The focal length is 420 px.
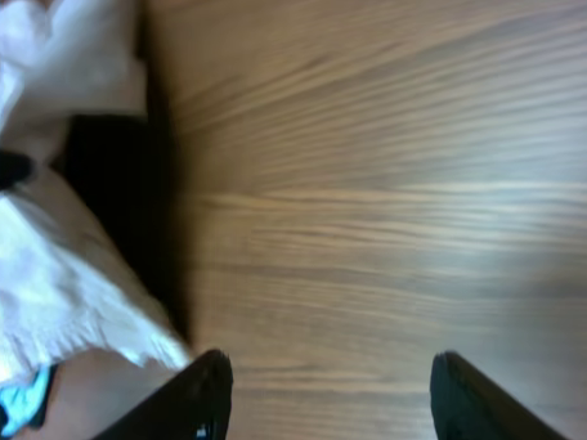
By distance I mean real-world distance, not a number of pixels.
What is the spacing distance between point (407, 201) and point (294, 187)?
11.1 centimetres

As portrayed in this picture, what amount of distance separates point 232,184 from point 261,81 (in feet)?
0.35

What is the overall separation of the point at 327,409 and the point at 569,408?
0.657 ft

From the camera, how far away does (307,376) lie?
1.302 feet

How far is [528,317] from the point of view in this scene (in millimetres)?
293

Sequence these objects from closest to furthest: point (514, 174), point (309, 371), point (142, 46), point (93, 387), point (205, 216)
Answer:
point (514, 174), point (309, 371), point (205, 216), point (142, 46), point (93, 387)

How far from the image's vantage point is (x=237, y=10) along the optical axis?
425 mm

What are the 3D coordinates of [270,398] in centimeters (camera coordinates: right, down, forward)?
(-2.2, 17.8, 42.0)

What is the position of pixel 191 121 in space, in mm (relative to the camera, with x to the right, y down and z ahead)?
(-110, -107, 464)

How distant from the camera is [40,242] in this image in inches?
14.61

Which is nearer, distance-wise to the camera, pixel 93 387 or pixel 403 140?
pixel 403 140

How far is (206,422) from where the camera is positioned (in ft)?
0.27

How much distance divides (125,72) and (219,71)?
0.09m

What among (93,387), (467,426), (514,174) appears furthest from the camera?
(93,387)

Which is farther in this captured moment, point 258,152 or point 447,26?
point 258,152

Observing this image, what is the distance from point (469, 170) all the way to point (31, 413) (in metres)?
0.68

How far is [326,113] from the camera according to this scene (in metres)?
0.38

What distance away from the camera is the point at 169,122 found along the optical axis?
482mm

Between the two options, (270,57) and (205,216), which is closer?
(270,57)

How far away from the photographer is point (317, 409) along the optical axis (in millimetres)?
392

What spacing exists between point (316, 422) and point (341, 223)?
19.1 centimetres

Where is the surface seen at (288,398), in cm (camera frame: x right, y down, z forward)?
(-0.4, 17.4, 40.8)

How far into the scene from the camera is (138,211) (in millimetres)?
515
